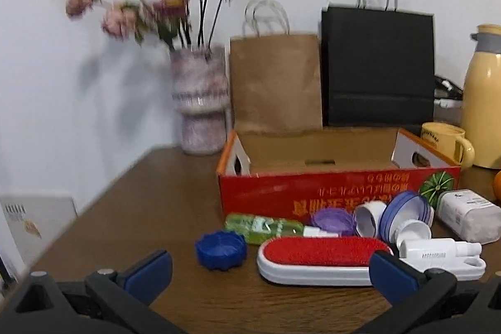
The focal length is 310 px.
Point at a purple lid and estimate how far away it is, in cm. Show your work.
Pixel: (332, 222)
Opposite edges: (311, 215), (355, 224)
Size in the image = √((355 − 311)² + (224 − 215)²) = 45 px
Actual size ≈ 5.5 cm
Depth = focal length × actual size ÷ size in the image = 310 × 5.5 ÷ 45 = 37.9 cm
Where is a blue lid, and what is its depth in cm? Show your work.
Pixel: (221, 249)
Opposite edges: (195, 251), (247, 251)
Size in the image = 247 − 195 = 52 px
Actual size ≈ 5.4 cm
Depth = focal length × actual size ÷ size in the image = 310 × 5.4 ÷ 52 = 32.2 cm
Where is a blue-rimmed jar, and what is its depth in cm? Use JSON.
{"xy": [406, 215], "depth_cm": 32.0}
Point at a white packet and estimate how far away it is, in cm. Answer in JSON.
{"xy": [473, 217], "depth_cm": 31.2}
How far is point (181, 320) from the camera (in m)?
0.243
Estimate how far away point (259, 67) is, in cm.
67.9
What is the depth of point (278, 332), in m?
0.231
